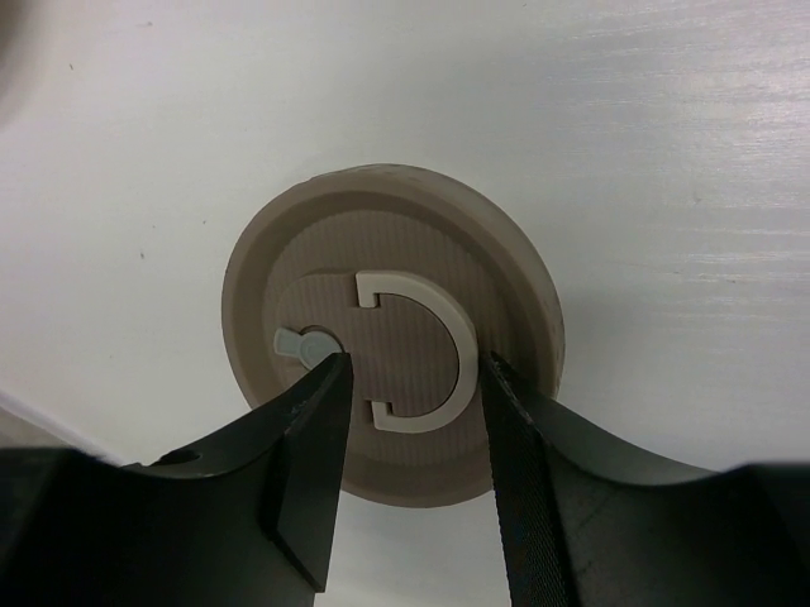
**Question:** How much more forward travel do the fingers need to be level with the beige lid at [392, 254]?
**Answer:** ~14 mm.

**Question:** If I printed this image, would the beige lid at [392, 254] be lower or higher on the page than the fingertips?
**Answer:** Higher.

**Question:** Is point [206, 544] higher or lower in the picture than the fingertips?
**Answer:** Lower.

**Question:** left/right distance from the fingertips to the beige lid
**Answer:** Left 6 mm.

